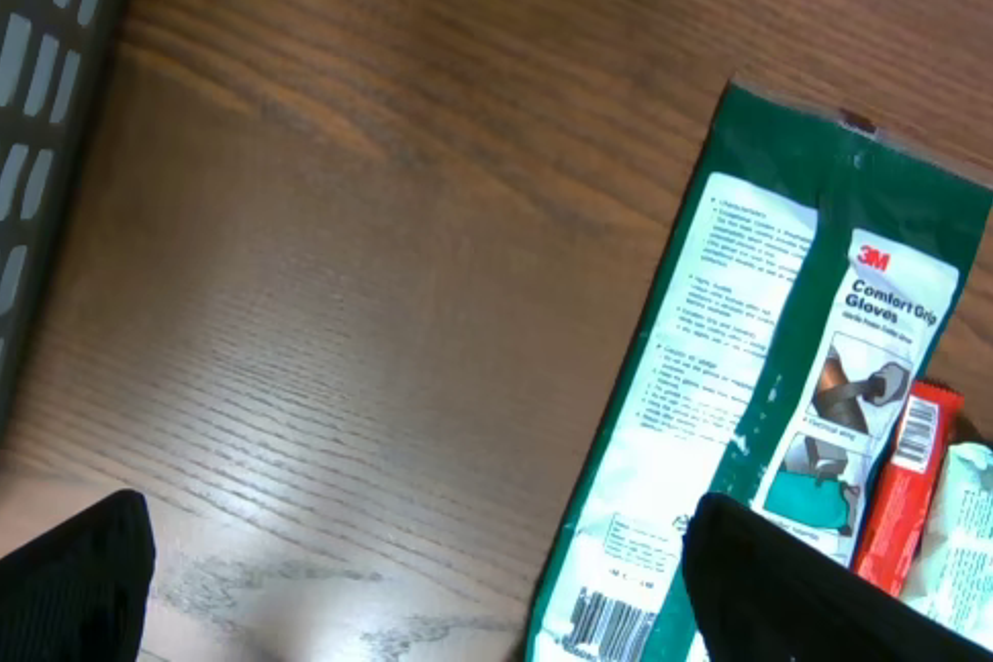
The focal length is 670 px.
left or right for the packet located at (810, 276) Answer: right
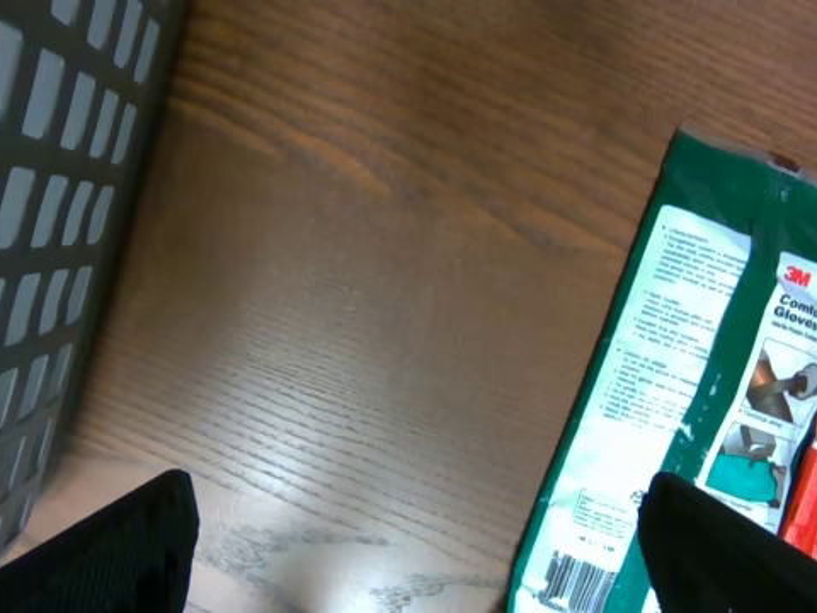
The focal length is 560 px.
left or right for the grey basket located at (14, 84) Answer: left
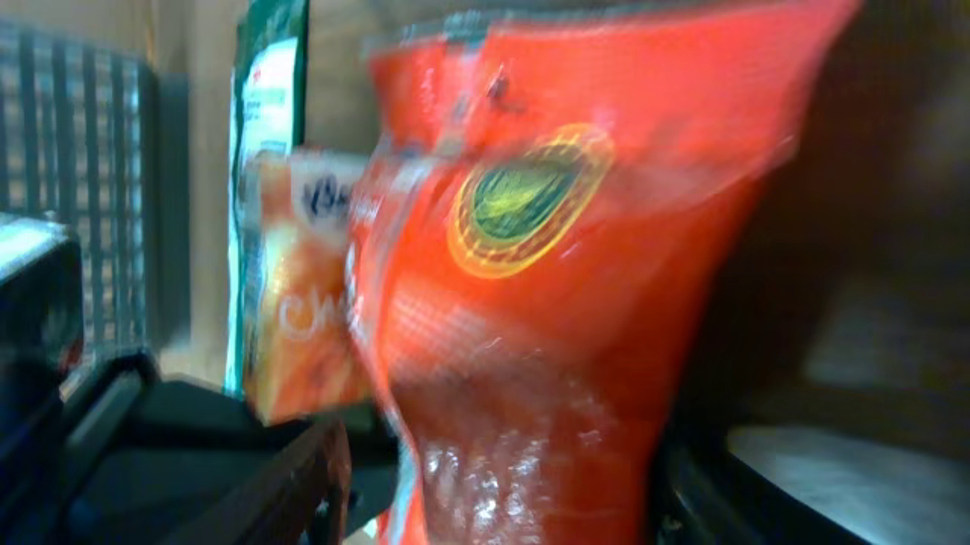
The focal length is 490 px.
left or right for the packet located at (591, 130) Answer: right
